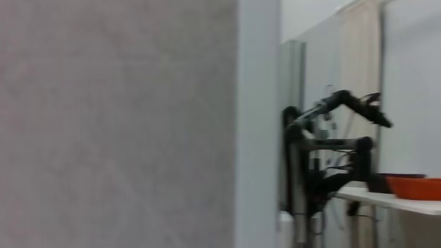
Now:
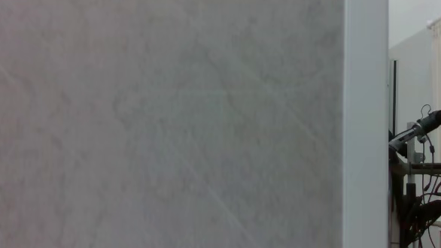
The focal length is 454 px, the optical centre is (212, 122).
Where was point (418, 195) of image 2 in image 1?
[322, 168]
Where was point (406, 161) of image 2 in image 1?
[312, 138]
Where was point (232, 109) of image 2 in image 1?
[129, 81]
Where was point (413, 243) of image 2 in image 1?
[316, 214]
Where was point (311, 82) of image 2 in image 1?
[209, 55]
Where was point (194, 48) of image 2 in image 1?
[89, 17]
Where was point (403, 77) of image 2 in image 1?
[314, 59]
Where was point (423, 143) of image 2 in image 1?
[327, 121]
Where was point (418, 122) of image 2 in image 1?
[322, 101]
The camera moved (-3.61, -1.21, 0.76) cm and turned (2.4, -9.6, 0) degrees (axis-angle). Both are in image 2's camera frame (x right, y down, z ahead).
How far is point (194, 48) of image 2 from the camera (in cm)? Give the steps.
Same point in image 1: (89, 17)
Lens distortion: small
Without the rotation = (89, 17) rotated by (-2.4, 9.6, 0) degrees = (169, 40)
Disparity in x = 169 − 194 = -25 px
Pixels from centre = 169 − 212 = -43 px
Depth = (focal length × move right − pixels from centre × move ahead) ÷ disparity = (454 × (-3.61) − (-43) × 0.76) ÷ (-25) = (-1638.94 − (-32.68)) ÷ (-25) = -1606.26 ÷ (-25) = 64.3 cm
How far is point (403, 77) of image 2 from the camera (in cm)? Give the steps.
Same point in image 1: (314, 59)
Lens distortion: small
Without the rotation = (314, 59) rotated by (-2.4, 9.6, 0) degrees = (397, 75)
Disparity in x = 397 − 403 = -6 px, too small to triangulate
Depth ≈ 396.5 cm
